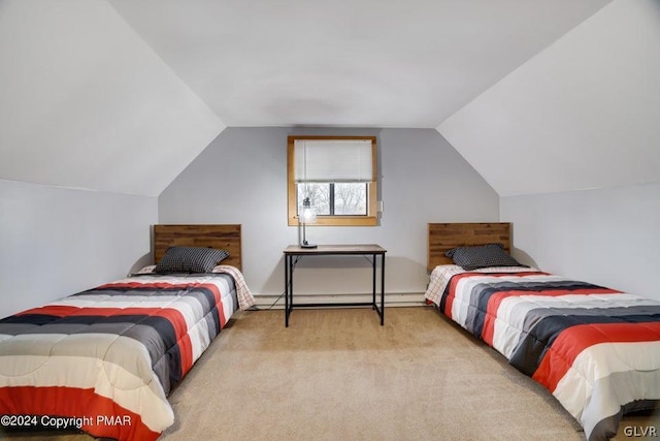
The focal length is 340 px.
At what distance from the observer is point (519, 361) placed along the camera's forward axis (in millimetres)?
2266

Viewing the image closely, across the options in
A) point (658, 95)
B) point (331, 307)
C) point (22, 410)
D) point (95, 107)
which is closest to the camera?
point (22, 410)

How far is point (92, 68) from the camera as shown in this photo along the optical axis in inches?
78.9

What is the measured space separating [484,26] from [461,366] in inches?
91.1

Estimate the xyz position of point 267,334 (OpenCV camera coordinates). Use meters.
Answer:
(-0.60, 1.09, 3.29)

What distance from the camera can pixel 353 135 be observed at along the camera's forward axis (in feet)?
13.6

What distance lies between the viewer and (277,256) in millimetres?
4102

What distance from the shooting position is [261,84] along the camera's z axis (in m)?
2.84

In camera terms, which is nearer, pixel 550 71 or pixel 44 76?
pixel 44 76

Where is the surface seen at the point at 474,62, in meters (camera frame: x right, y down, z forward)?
(1.04, -1.13, 2.45)

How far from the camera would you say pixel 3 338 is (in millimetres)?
1770

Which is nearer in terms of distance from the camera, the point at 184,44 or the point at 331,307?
the point at 184,44

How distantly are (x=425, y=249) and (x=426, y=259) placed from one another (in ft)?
0.41

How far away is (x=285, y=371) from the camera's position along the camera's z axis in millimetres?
2521

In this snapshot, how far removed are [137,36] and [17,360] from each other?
1878mm

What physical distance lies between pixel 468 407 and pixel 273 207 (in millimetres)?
2851

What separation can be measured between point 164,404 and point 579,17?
2.96 m

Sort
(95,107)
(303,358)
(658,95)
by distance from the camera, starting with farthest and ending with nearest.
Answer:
(303,358) > (95,107) > (658,95)

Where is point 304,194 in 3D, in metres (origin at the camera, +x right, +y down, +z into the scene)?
(-0.32, -0.32, 4.31)

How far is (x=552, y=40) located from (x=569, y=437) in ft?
7.39

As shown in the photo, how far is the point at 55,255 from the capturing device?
260 centimetres

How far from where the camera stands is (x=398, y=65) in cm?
251
